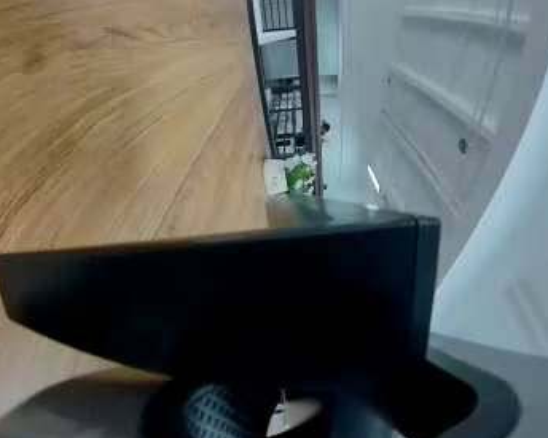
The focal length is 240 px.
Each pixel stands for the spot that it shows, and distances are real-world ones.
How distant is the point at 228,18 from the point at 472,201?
185.3 centimetres

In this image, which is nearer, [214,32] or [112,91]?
[112,91]

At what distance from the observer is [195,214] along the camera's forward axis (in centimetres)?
33.7

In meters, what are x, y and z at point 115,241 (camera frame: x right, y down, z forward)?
(-0.133, 0.019, 0.191)

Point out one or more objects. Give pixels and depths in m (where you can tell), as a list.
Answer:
- small plant [303,172]: 0.774 m
- phone [222,295]

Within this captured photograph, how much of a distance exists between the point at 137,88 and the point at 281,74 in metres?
7.458

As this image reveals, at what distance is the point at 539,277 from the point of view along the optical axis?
1680mm

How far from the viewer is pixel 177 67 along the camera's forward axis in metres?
0.283

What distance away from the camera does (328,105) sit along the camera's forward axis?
6.185 meters

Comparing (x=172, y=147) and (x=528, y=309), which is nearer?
(x=172, y=147)

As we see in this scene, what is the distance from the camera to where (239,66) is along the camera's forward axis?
561 mm

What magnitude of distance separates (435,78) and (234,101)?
197.51 inches

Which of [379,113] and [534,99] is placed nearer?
[534,99]

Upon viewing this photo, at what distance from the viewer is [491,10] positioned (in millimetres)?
1713

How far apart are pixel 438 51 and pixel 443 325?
483.4cm

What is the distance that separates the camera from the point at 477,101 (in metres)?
2.529

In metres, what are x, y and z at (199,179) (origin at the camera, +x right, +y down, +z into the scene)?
(-0.111, -0.058, 0.356)

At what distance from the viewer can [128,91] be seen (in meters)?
0.200
